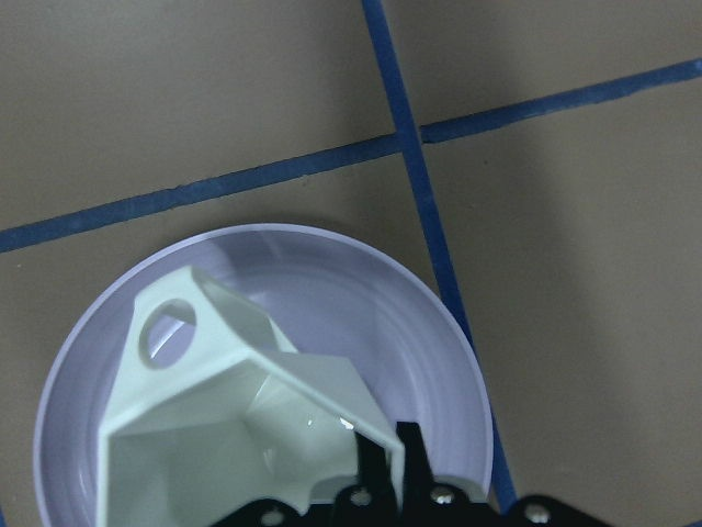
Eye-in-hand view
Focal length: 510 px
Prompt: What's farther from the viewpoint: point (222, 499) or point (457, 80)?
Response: Point (457, 80)

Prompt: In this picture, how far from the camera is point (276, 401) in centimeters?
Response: 22.4 centimetres

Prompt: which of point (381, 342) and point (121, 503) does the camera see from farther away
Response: Point (381, 342)

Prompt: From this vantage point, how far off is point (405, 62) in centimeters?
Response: 25.6 centimetres

